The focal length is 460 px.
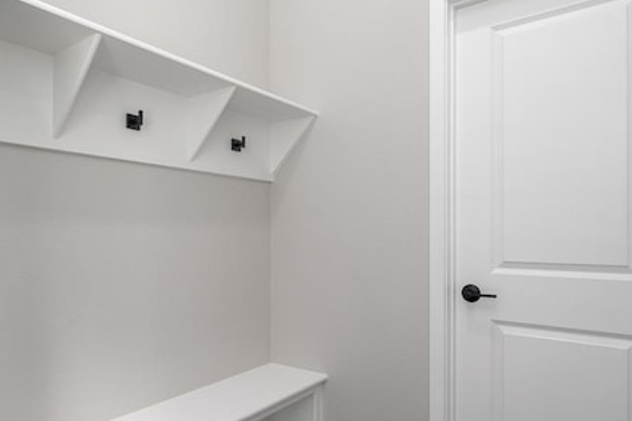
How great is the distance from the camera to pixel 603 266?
1.50 meters

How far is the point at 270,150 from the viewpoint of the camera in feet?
6.94

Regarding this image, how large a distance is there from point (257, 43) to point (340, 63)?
43 centimetres

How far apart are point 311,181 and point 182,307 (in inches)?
30.1

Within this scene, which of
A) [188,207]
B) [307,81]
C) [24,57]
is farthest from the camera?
[307,81]

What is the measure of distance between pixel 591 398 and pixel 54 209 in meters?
1.76

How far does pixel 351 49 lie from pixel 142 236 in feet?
3.69

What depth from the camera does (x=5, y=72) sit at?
1194 mm

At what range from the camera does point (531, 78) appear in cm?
162

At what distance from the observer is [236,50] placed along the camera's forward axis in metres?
2.00

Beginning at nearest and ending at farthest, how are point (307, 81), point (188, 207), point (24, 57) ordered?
point (24, 57) < point (188, 207) < point (307, 81)

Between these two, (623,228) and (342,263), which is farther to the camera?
(342,263)

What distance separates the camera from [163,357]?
1.61 meters

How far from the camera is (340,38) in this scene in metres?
1.97

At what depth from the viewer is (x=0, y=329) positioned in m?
1.17

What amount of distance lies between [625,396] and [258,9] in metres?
2.04

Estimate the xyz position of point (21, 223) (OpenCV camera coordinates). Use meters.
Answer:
(-0.82, 0.04, 1.23)

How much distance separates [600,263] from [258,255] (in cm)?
129

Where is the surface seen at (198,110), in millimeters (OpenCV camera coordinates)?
(-436, -366, 1688)

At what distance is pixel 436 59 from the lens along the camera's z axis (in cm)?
172

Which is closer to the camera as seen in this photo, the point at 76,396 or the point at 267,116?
the point at 76,396

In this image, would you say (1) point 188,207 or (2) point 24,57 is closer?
(2) point 24,57

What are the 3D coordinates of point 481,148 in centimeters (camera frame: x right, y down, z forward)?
(59, -22, 170)
